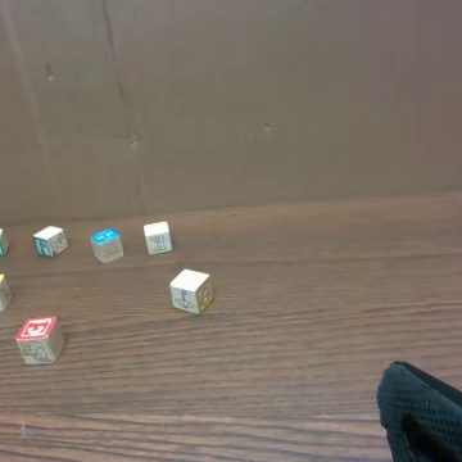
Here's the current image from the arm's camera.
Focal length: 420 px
For my lab report, what is the width of the red-faced cube @ (40, 333), in centimeters? No need to be exact.
around 4 cm
Any idea how far the teal-faced cube @ (49, 239) is from the red-faced cube @ (40, 333), in centimeters? No need to be exact.
around 21 cm
Which sits closer to the camera, the red-faced cube @ (40, 333) or the teal-faced cube @ (49, 239), in this frame?
the red-faced cube
